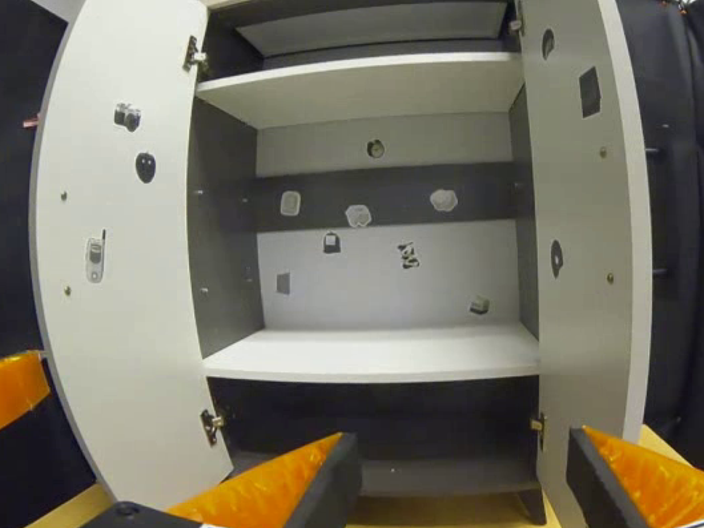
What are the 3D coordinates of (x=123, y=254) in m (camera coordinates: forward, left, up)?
(0.443, 0.268, 0.009)

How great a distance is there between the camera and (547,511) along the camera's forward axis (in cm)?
51.0

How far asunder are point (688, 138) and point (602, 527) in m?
1.04

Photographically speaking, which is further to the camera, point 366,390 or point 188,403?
point 366,390

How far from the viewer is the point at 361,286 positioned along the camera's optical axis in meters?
0.80

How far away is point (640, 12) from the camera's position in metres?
0.72

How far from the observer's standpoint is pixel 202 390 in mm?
571

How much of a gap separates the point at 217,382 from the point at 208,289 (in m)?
0.16

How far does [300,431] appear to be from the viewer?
728 millimetres

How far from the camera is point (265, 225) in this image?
83.3 centimetres

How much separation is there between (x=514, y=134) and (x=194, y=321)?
612mm

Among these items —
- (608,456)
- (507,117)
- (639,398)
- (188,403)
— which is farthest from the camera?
(507,117)

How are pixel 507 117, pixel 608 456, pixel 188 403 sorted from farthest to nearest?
1. pixel 507 117
2. pixel 188 403
3. pixel 608 456

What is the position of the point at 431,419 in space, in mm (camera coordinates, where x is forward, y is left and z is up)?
(732, -134, -328)

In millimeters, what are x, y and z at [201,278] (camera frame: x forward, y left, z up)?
(629, 233, -27)

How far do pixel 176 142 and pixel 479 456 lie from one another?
0.68 m

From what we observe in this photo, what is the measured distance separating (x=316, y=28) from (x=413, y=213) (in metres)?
0.43

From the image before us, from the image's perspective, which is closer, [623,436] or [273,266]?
[623,436]

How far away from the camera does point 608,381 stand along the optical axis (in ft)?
0.82

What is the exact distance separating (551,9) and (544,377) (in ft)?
1.51

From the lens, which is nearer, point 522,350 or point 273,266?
point 522,350

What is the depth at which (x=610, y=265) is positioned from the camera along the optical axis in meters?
0.25

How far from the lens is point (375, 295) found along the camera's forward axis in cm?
79.7
